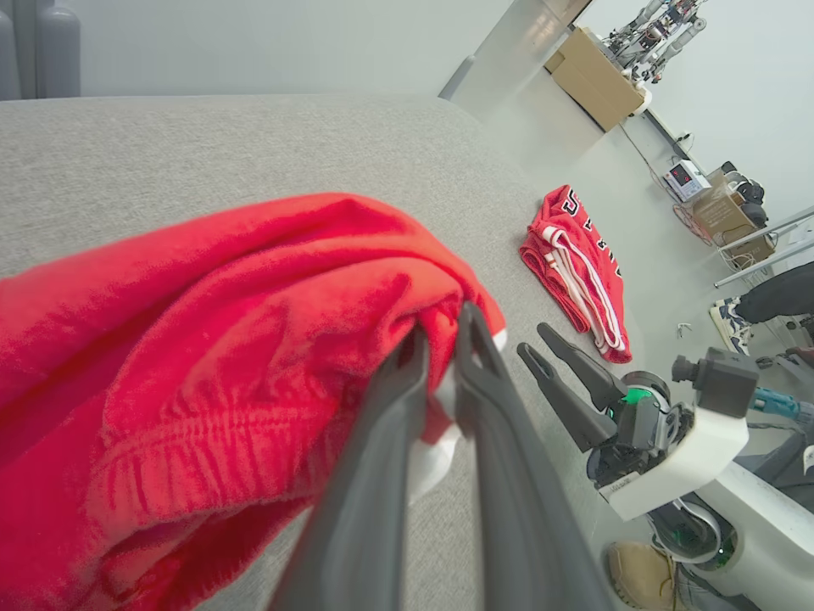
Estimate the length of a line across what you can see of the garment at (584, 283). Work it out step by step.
Actual size ≈ 21.5 cm
Edges: (539, 210), (631, 358)
Apparent size = √((631 - 539)² + (358 - 210)²) = 174 px
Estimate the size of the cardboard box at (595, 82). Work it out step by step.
Actual size ≈ 58.1 cm
Edges: (563, 44), (623, 117)
Apparent size = √((623 - 563)² + (117 - 44)²) = 94 px
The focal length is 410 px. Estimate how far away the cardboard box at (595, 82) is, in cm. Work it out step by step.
Distance from the camera = focal length × actual size / apparent size = 410 × 58.1 / 94 = 253.4 cm
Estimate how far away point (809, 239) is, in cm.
250.7
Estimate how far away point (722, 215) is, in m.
2.71
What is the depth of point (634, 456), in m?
0.26
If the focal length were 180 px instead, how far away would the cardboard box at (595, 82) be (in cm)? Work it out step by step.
Distance from the camera = focal length × actual size / apparent size = 180 × 58.1 / 94 = 111.3 cm
